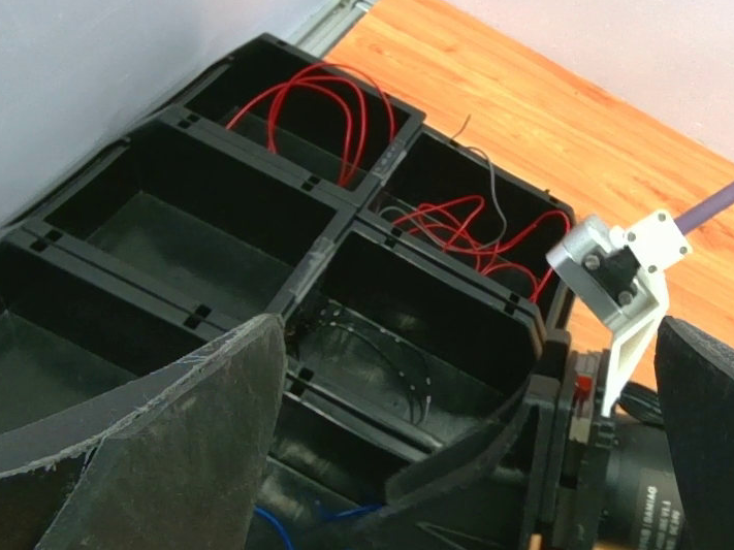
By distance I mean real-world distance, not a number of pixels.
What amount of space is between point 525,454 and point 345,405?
136 millimetres

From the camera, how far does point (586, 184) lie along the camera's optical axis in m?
0.653

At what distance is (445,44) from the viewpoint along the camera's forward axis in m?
0.726

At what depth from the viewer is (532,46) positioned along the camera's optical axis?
2.527 feet

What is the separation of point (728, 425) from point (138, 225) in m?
0.449

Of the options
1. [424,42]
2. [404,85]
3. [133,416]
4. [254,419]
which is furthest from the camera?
[424,42]

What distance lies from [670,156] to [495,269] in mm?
331

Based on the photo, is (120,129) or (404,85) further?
(404,85)

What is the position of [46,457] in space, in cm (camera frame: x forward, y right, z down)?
(7.8, -3.3, 1.9)

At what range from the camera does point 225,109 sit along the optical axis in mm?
562

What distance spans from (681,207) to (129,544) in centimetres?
69.9

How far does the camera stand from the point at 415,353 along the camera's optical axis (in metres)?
0.486

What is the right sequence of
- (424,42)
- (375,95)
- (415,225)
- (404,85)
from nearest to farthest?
(375,95)
(415,225)
(404,85)
(424,42)

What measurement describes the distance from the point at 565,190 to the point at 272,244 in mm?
307

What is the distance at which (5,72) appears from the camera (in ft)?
1.221

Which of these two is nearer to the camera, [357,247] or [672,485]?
[672,485]

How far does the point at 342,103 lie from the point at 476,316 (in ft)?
0.652

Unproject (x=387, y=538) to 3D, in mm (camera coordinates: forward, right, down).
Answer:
(292, 10, 112)

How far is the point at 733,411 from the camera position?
0.098 m

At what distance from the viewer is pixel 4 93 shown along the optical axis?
0.380m

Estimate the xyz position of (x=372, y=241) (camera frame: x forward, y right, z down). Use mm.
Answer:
(437, 5, -22)

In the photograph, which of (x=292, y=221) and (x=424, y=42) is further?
(x=424, y=42)

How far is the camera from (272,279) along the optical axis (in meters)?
0.490
